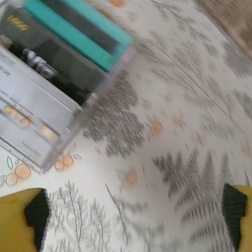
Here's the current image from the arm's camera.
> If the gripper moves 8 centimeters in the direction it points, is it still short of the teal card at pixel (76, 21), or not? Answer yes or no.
Yes
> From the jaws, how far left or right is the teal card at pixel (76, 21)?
1.8 inches to the left
